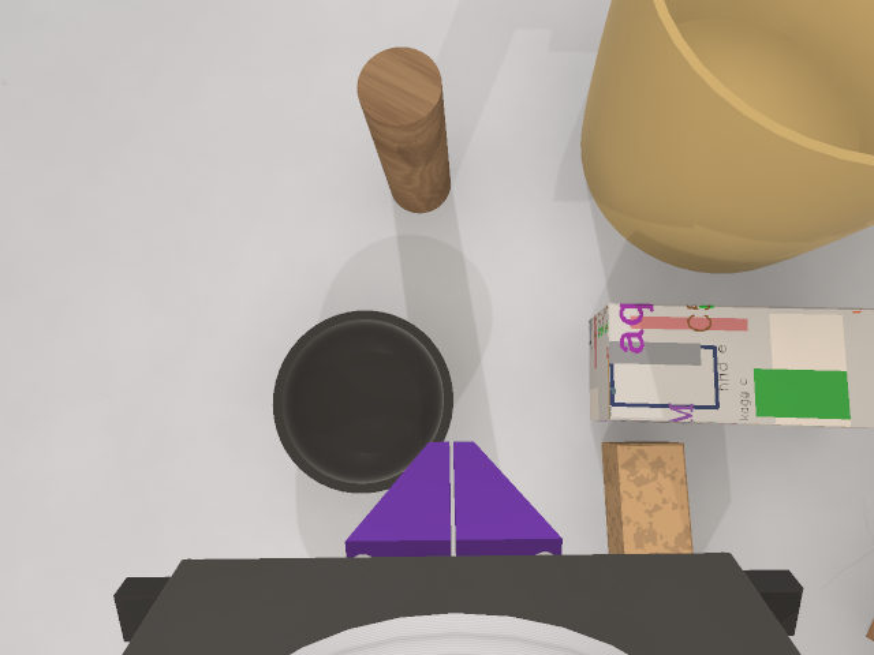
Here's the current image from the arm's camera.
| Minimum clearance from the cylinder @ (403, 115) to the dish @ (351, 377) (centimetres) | 4.8 cm |
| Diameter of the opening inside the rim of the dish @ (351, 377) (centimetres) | 6.0 cm |
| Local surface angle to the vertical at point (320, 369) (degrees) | 44° |
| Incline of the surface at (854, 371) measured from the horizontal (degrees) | 0° |
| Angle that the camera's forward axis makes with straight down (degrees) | 10° |
